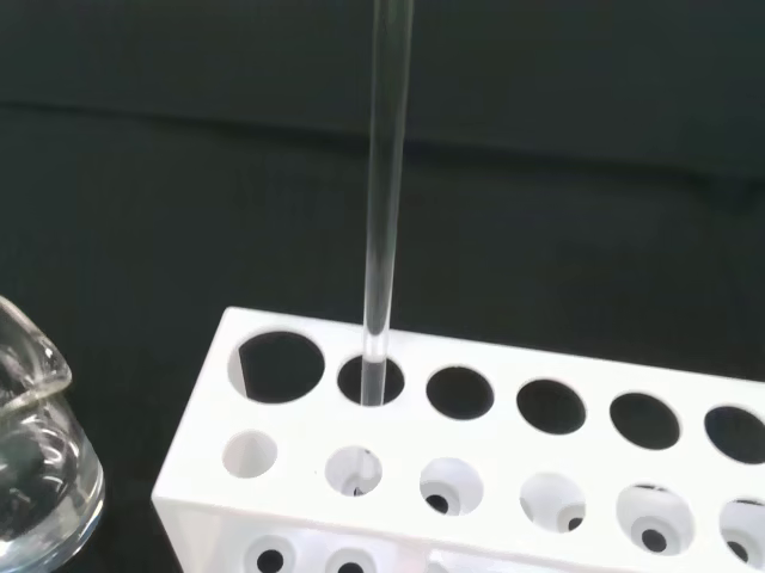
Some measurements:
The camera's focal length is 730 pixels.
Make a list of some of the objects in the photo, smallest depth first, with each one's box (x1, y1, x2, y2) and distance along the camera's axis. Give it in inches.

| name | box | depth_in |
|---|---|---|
| clear glass rod | [361, 0, 414, 406] | 6.8 |
| white test tube rack | [153, 308, 765, 573] | 8.4 |
| clear glass beaker | [0, 297, 104, 573] | 9.9 |

